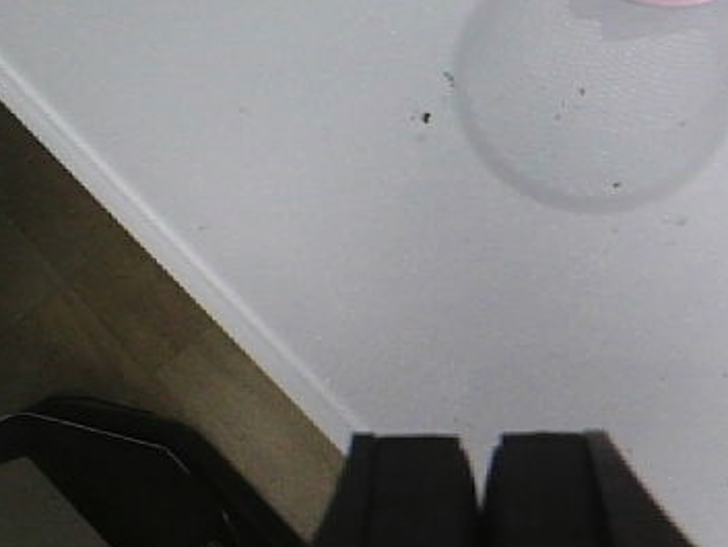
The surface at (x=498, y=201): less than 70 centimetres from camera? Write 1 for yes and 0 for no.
1

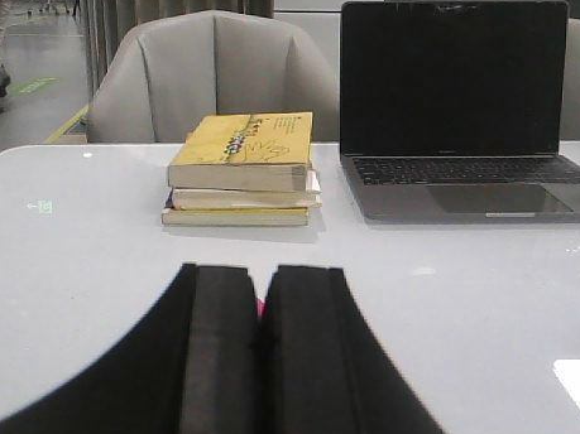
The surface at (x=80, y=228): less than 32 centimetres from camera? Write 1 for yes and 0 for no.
0

